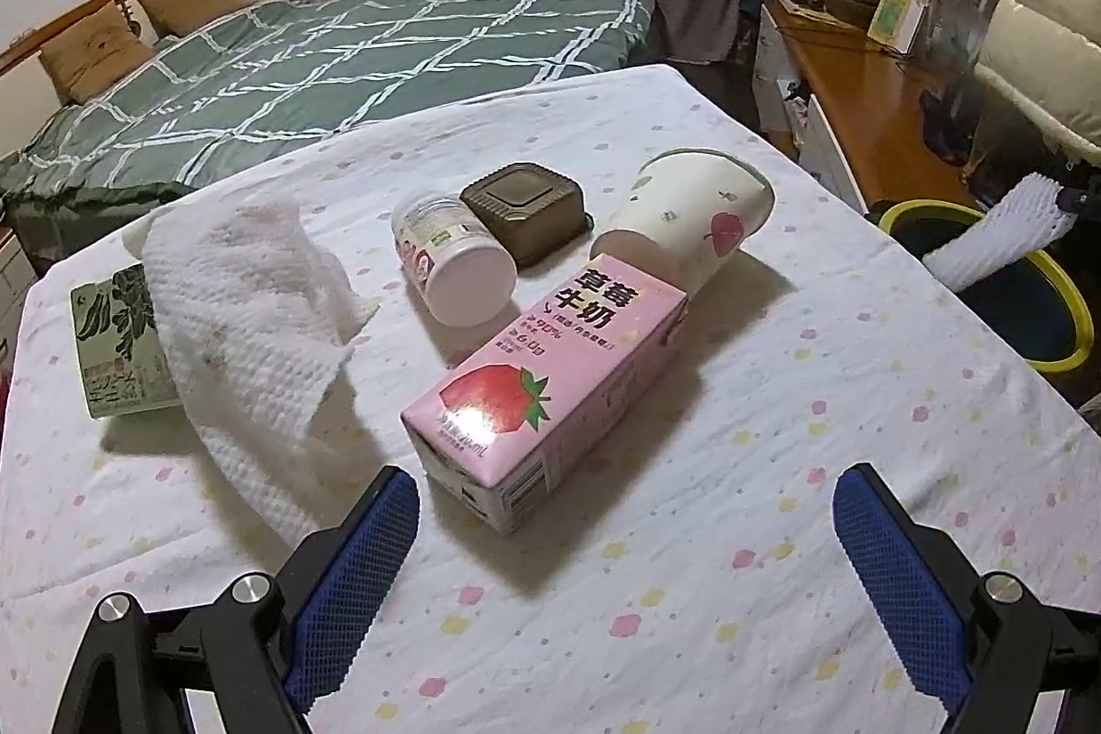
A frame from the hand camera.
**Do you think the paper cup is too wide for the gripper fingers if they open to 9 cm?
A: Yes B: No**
B

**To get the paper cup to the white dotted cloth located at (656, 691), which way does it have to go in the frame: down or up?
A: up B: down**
B

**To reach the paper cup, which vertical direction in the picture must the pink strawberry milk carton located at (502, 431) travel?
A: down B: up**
B

